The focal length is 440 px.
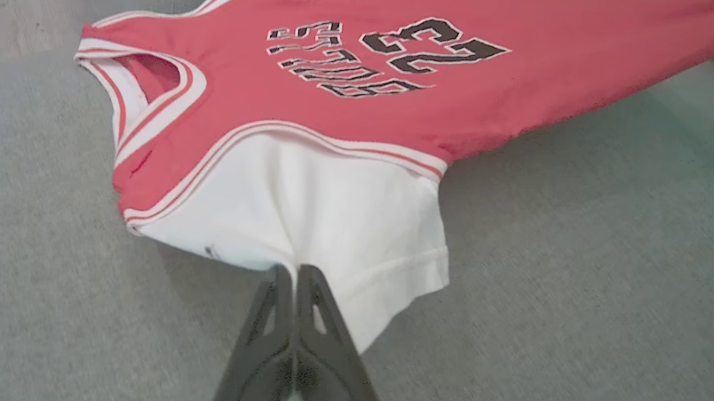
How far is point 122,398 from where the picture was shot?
164mm

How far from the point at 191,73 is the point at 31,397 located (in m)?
0.209

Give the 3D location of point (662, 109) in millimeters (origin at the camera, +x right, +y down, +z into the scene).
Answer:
(242, -72, 386)

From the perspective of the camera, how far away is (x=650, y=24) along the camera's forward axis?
337mm

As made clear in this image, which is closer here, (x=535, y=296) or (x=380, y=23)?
(x=535, y=296)

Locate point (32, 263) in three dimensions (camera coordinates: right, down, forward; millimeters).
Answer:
(-161, 31, 192)

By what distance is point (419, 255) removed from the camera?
17.8 cm

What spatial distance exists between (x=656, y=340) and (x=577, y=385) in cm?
6.3

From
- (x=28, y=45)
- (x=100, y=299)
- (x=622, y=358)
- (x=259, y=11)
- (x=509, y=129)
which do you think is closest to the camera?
(x=100, y=299)

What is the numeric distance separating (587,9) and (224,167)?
331mm

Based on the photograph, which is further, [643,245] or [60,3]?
[60,3]

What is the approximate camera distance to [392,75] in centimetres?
31.6

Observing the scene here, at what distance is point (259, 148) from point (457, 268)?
126 mm

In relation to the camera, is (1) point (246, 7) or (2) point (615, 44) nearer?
(2) point (615, 44)

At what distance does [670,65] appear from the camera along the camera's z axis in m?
0.297

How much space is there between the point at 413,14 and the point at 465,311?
28.4cm

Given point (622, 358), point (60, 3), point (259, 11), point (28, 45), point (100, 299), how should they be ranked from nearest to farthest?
1. point (100, 299)
2. point (622, 358)
3. point (259, 11)
4. point (28, 45)
5. point (60, 3)

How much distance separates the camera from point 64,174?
0.758 ft

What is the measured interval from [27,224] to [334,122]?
174 millimetres

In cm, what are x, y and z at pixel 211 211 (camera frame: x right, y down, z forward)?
(-5.7, 0.4, 16.5)

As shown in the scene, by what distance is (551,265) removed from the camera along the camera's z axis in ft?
0.851

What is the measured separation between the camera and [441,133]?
0.834ft

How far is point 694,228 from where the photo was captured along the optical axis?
1.013 feet
